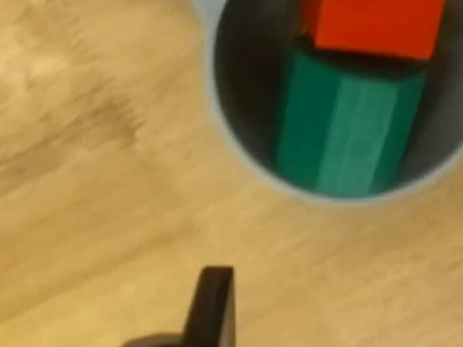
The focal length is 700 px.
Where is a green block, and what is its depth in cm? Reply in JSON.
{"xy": [351, 94], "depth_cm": 19.3}
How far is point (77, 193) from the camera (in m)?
0.263
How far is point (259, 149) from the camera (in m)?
0.216
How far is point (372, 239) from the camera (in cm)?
29.0
